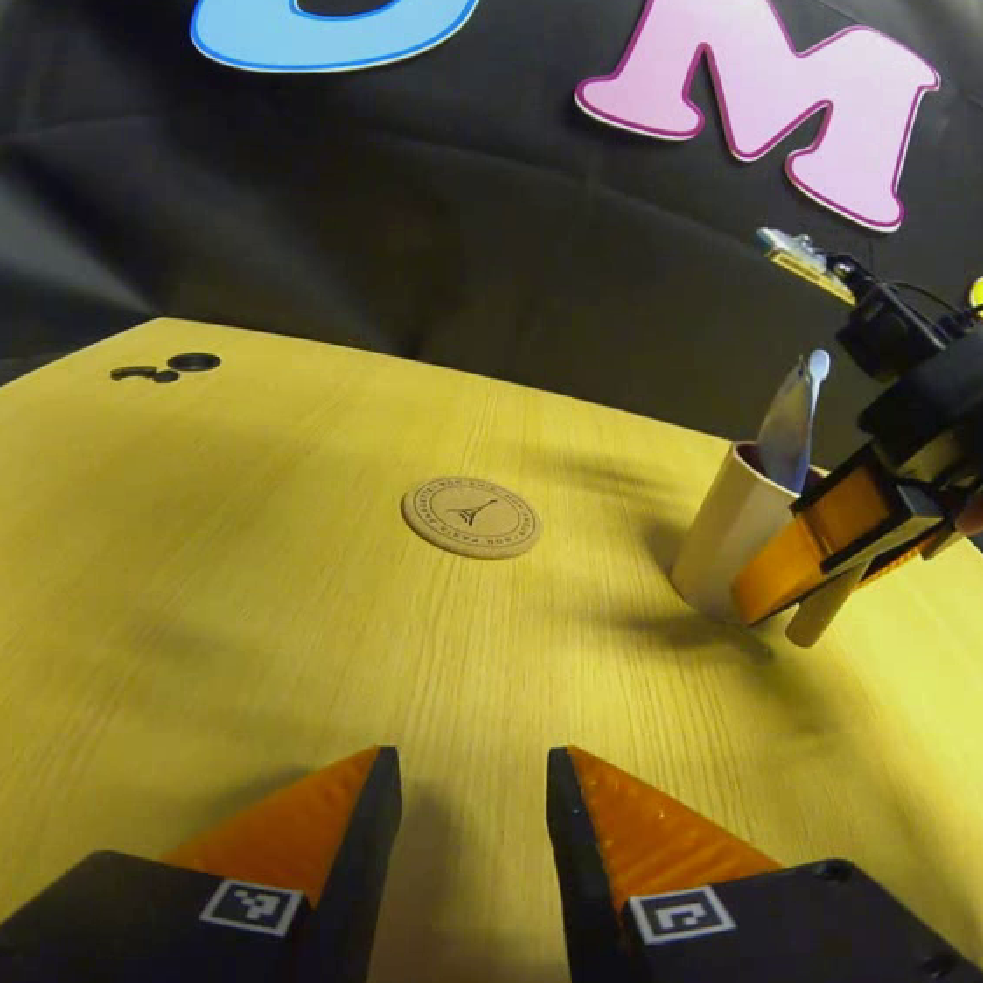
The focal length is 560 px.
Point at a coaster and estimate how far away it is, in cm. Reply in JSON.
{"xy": [469, 516], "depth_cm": 35.7}
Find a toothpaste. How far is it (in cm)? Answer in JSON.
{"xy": [786, 429], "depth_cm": 30.1}
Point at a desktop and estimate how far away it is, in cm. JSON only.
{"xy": [69, 618], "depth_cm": 20.2}
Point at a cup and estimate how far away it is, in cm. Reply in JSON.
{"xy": [733, 530], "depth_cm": 30.7}
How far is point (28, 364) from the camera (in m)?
0.493
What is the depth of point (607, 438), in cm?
53.8
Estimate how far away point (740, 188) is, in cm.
39.9
